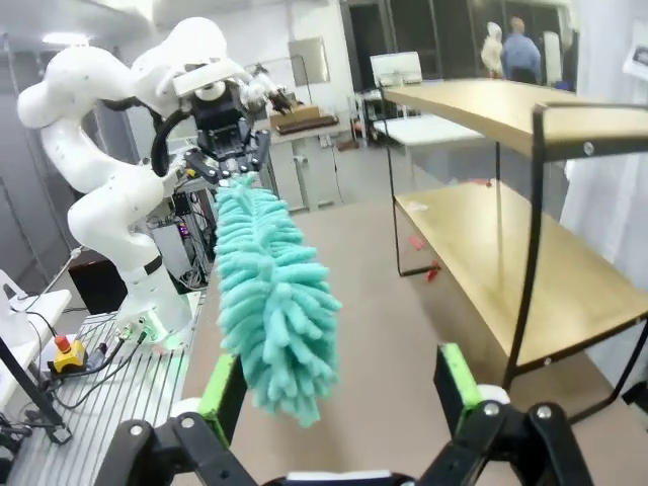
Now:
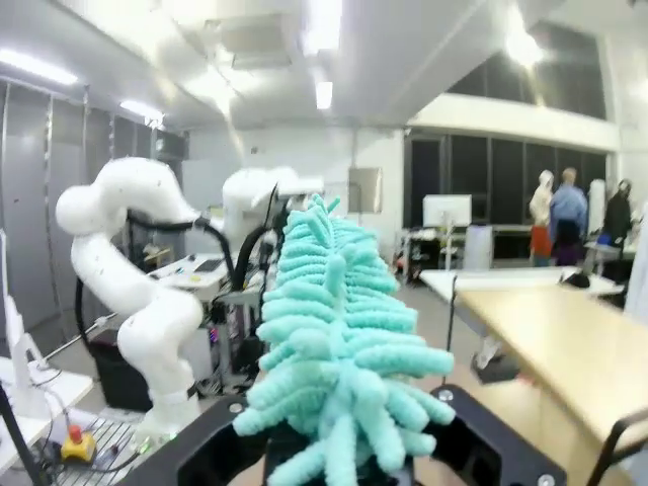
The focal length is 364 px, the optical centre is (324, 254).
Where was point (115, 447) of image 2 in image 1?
[103, 344]
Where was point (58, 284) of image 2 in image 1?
[26, 232]
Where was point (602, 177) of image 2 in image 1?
[555, 30]
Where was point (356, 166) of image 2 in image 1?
[296, 39]
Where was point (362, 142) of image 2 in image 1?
[298, 14]
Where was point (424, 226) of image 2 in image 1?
[376, 86]
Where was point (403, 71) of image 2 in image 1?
out of view
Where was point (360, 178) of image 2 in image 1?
[302, 50]
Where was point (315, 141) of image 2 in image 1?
[249, 23]
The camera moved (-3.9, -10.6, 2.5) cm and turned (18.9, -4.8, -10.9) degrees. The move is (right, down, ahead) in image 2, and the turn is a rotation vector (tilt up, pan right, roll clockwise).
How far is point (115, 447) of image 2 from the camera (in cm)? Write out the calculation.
Match in image 1: (103, 344)
Lens distortion: too large to triangulate
Estimated depth ≈ 75.4 cm
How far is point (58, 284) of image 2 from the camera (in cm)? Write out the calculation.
Match in image 1: (26, 232)
Lens distortion: too large to triangulate
Estimated depth ≈ 311.6 cm
